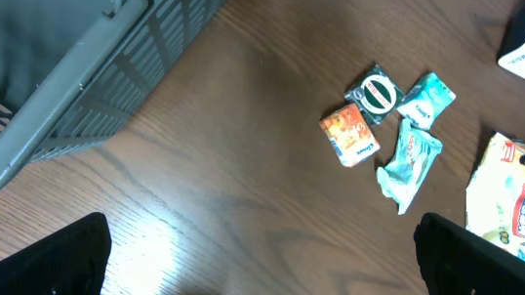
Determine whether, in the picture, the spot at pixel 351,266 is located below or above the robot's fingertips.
The spot at pixel 351,266 appears below the robot's fingertips in the picture.
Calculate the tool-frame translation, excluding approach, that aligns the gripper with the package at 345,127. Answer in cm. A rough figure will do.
Move 12 centimeters to the right and 13 centimeters down.
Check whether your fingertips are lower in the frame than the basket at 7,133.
Yes.
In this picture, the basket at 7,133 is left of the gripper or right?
I'd say left.
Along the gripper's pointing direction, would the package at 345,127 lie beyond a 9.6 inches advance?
Yes.
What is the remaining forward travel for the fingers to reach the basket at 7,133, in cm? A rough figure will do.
It's 5 centimeters.
